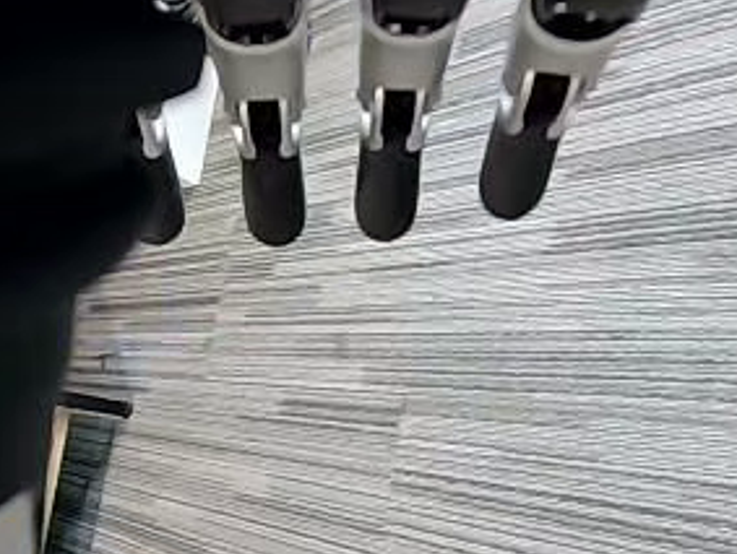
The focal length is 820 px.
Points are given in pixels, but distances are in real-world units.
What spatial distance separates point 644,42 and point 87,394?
2.849ft

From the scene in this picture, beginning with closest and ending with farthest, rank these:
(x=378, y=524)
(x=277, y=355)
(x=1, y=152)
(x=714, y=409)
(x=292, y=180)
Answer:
1. (x=1, y=152)
2. (x=292, y=180)
3. (x=714, y=409)
4. (x=378, y=524)
5. (x=277, y=355)

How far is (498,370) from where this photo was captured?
0.78 metres

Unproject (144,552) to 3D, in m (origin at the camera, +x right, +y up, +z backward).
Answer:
(-0.293, -0.363, -1.015)

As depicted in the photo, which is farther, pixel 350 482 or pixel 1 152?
pixel 350 482

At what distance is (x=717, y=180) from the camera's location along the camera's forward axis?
707mm

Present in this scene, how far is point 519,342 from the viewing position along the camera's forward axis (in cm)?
77.3

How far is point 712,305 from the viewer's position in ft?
2.22

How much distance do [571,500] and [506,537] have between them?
6.6 cm

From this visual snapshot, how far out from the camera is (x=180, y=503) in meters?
1.00

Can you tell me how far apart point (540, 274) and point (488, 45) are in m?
0.26

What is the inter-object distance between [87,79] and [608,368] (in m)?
0.70

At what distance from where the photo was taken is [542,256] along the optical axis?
784mm

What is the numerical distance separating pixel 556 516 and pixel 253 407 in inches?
15.70

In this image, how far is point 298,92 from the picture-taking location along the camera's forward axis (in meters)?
0.15

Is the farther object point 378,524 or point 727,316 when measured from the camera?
point 378,524

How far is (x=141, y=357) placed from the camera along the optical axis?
1142mm

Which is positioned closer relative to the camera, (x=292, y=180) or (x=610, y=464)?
(x=292, y=180)

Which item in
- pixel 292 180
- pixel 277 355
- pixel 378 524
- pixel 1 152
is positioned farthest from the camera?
pixel 277 355

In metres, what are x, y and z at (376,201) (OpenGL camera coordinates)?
(0.001, 0.016, -0.187)

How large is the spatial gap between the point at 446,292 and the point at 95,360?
639 millimetres

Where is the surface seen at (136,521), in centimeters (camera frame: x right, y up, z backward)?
(-31.0, -32.9, -104.1)

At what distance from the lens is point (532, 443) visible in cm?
73.3
